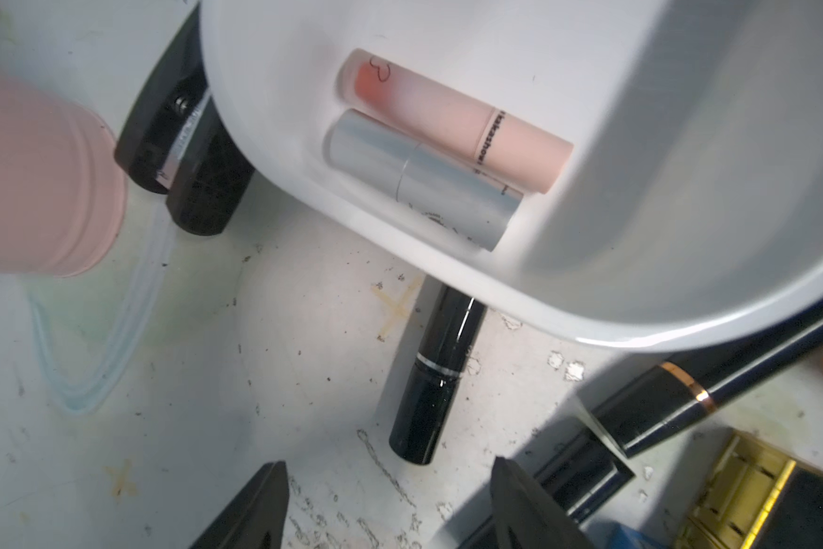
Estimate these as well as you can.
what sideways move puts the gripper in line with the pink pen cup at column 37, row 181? 14.7cm left
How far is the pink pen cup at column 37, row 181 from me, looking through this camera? 13.2cm
